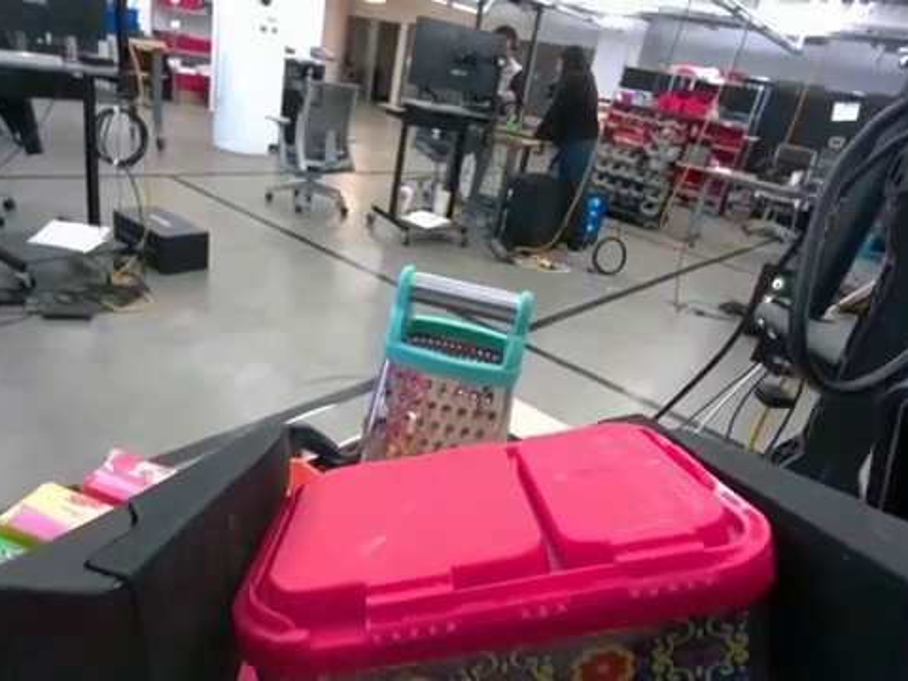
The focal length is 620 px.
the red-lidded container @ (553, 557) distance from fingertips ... 40 millimetres.
